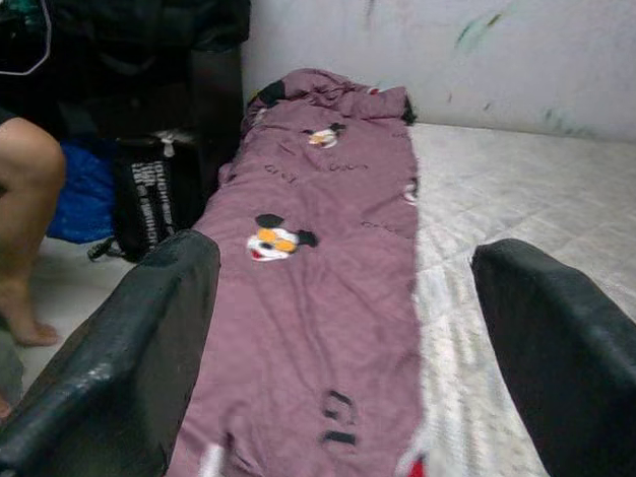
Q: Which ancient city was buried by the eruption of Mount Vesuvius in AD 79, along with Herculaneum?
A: Pompeii
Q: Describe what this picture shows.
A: A long purple cloth with cartoon faces lies on a pale quilted surface between two dark gripper fingers, with a wall behind it and a person's bare leg and some bags at the left.
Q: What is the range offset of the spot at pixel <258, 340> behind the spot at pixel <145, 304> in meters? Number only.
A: 0.493
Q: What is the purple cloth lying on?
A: A pale quilted surface
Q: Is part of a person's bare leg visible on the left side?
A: Yes, it is.
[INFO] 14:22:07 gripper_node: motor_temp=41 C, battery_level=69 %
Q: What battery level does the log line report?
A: The log line reports a battery level of 69%.
